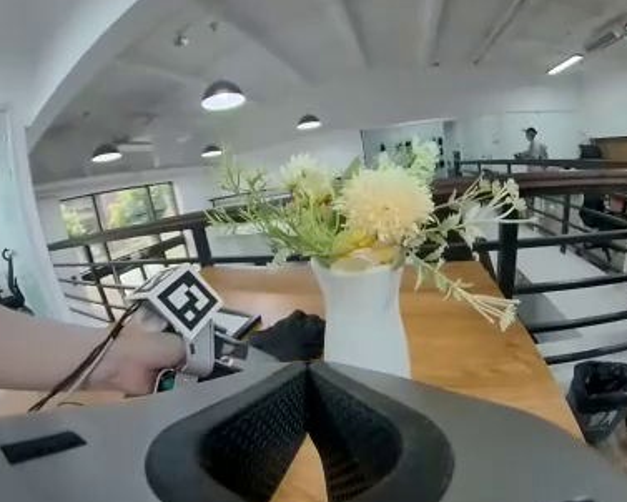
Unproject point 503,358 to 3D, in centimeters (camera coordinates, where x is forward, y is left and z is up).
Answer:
(37.0, -33.6, -19.7)

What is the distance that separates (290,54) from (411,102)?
3151 millimetres

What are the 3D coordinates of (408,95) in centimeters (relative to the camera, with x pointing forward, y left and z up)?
(523.5, -229.7, 375.3)

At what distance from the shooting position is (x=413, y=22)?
3.266 metres

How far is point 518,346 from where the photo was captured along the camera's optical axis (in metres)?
0.382

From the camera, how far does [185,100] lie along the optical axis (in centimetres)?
455.5

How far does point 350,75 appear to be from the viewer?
524.8 cm

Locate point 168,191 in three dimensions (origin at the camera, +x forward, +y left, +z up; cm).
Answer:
(725.9, 460.8, 183.1)

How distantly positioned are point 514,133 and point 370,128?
12.407 ft

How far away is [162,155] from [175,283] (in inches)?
244.76

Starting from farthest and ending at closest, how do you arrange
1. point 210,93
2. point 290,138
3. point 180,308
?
point 290,138, point 210,93, point 180,308

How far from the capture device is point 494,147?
17.376 ft

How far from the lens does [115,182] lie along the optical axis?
4787mm

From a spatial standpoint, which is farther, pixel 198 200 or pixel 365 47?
pixel 198 200

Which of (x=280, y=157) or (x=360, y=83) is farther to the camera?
(x=280, y=157)

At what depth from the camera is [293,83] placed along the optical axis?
16.574ft

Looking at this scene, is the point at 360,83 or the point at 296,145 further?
the point at 296,145

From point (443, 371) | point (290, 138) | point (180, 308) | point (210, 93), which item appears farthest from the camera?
point (290, 138)

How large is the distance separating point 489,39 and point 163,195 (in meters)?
9.264

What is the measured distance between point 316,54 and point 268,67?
995 mm

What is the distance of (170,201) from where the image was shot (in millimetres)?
7368

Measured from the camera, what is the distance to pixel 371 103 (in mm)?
5525

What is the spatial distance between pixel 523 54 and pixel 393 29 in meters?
3.225
